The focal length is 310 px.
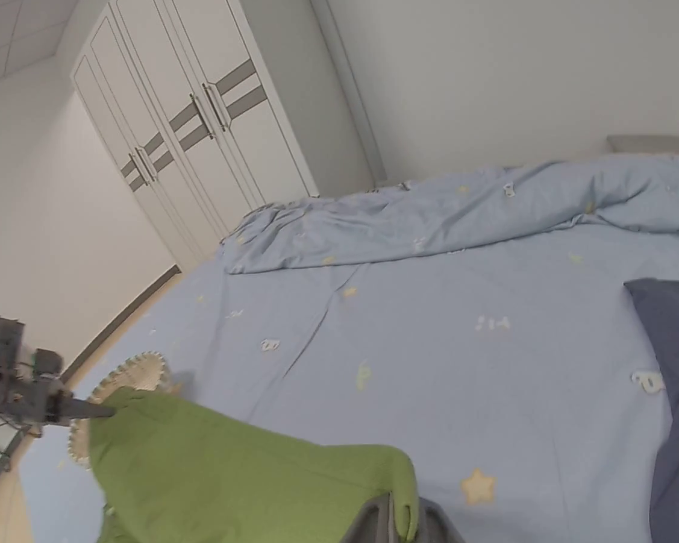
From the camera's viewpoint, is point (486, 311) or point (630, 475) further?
point (486, 311)

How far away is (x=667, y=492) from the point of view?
0.423 feet

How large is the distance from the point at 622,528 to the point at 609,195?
61.7 cm

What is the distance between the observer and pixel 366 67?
4.777ft

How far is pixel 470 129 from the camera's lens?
54.32 inches

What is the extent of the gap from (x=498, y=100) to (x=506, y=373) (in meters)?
1.38

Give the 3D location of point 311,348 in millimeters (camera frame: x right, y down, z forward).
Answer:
(-50, 128, 522)

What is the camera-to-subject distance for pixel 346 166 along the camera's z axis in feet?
5.11

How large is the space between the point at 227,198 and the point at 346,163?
25.55 inches

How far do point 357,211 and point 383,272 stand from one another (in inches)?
11.25

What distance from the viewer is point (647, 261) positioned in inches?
14.75

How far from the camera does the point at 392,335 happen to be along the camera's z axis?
0.47 metres

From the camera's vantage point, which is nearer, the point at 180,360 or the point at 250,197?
the point at 180,360

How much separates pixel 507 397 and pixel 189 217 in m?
2.05

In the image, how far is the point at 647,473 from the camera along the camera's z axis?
155mm

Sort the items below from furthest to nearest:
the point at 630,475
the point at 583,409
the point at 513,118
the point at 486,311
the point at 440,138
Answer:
the point at 440,138 → the point at 513,118 → the point at 486,311 → the point at 583,409 → the point at 630,475

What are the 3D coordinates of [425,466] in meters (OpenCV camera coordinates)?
(0.084, 0.196, 0.267)

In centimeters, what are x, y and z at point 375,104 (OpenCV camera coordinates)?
(15.5, -85.6, 154.6)

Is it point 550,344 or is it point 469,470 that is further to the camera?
point 550,344

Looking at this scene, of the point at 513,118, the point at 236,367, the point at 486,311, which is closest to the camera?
the point at 486,311

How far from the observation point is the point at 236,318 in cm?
74.3

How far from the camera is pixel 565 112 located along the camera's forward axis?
43.51 inches

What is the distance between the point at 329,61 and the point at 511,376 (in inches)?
65.98
